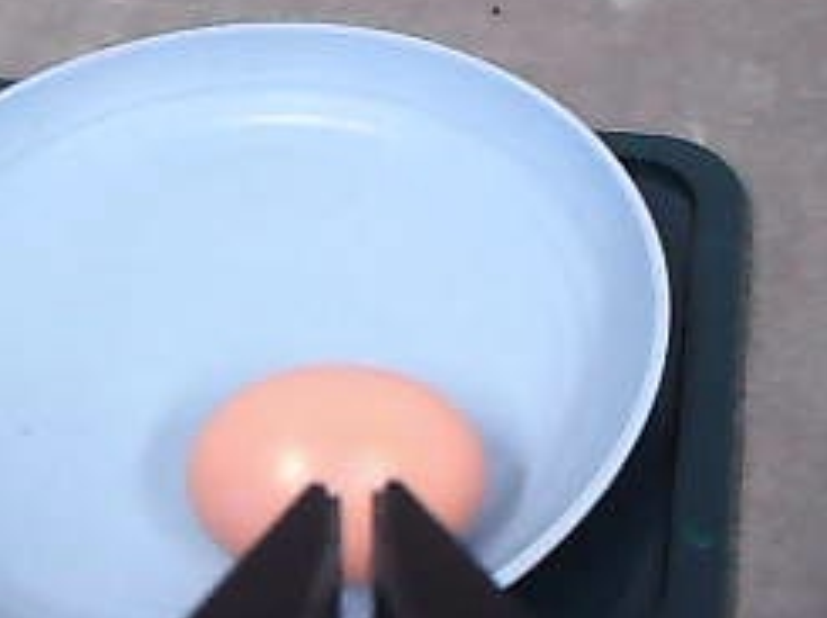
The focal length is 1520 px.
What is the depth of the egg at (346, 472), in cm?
30.0
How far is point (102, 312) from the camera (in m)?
0.374
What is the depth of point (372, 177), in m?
0.398
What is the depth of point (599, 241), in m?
0.359
